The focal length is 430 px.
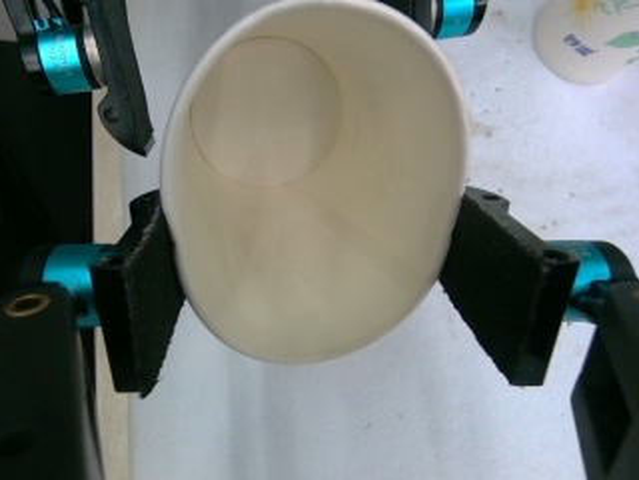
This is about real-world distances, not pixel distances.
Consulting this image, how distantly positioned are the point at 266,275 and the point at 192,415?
9.2 centimetres

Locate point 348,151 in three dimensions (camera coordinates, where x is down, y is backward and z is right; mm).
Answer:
(-28, -137, 9)

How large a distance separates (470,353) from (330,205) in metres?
0.106

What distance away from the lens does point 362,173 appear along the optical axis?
131 millimetres

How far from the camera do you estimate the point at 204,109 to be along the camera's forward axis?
0.427 feet

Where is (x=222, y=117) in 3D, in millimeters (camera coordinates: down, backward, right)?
(-38, -133, -30)

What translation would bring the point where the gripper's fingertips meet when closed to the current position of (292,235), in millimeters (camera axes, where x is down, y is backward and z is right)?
(-10, -17, -6)

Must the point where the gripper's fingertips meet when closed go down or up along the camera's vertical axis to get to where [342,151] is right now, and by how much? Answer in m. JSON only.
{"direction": "up", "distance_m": 0.037}

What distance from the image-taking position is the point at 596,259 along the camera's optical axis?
0.086 m

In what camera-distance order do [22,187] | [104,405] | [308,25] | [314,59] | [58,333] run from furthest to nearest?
[22,187], [104,405], [314,59], [308,25], [58,333]

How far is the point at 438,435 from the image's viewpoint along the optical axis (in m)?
0.186

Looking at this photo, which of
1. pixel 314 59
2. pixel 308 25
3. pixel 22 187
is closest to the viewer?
pixel 308 25

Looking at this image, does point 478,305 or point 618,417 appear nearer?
point 618,417

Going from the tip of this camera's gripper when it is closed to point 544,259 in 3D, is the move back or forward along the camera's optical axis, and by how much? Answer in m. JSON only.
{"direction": "back", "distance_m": 0.034}

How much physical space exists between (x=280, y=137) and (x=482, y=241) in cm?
7.4

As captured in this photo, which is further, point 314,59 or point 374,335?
point 314,59

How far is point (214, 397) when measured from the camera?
6.88 inches

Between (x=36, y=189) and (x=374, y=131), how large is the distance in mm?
270

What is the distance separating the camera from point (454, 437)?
18.7cm

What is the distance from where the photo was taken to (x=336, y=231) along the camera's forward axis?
5.12 inches

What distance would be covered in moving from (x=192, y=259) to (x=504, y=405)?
162mm

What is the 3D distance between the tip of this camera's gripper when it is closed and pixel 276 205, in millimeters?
36

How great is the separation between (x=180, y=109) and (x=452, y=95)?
5.7 cm

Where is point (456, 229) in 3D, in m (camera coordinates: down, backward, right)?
(-0.003, -0.105, 0.032)

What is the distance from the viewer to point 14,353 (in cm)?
5.6

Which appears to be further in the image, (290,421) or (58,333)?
(290,421)

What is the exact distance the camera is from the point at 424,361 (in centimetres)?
19.3
